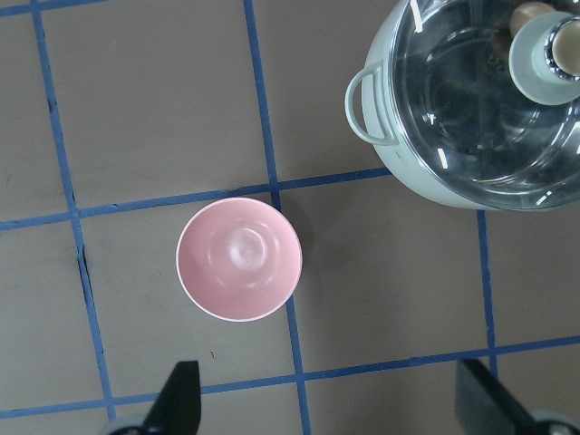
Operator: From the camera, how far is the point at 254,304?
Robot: 18.4 in
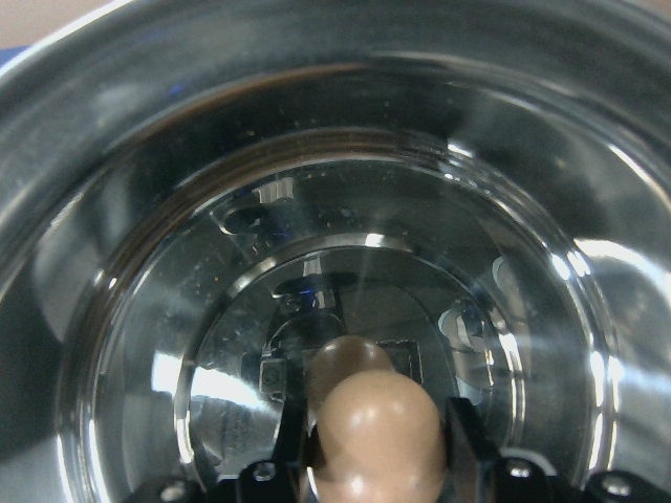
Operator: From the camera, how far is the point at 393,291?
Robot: 7.4 in
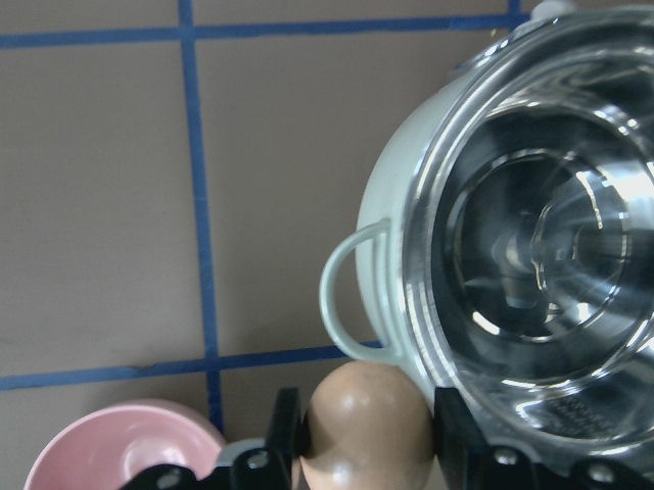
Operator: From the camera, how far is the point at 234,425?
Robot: 14.0 in
